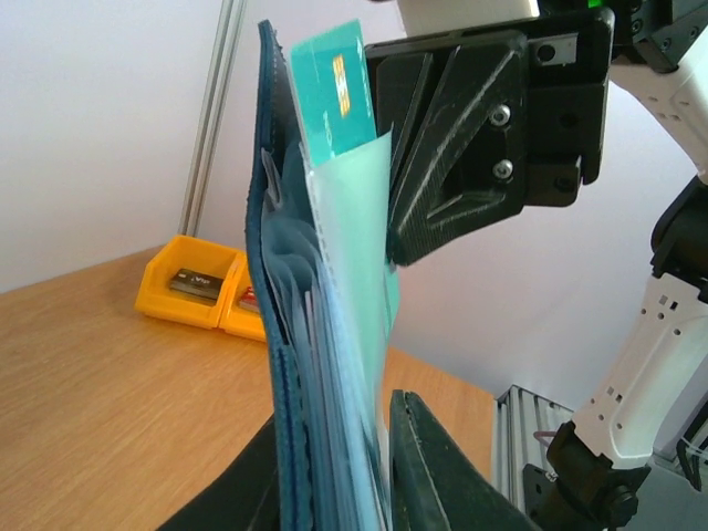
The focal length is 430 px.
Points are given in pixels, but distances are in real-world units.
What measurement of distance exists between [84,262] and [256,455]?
774 millimetres

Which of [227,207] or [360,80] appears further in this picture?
[227,207]

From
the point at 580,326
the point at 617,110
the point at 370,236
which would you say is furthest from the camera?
the point at 580,326

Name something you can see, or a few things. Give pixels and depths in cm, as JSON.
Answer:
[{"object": "wallet", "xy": [273, 332], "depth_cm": 6.7}]

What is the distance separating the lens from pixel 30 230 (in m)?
0.600

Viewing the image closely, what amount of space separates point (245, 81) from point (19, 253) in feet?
1.549

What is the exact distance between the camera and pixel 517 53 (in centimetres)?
14.1

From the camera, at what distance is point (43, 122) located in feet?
1.835

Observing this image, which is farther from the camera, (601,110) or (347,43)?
(601,110)

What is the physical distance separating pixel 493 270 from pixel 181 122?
2.053 feet

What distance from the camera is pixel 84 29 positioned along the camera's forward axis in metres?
0.560

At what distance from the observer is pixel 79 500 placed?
1.253ft

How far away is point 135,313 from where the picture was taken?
646 millimetres

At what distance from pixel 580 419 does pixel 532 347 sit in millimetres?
329

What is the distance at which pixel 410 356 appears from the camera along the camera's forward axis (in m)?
0.787

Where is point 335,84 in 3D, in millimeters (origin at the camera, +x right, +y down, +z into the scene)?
(-3, -38, 93)

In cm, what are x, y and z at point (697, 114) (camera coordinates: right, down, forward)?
(22.2, -9.5, 27.5)

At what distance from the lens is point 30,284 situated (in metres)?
0.631
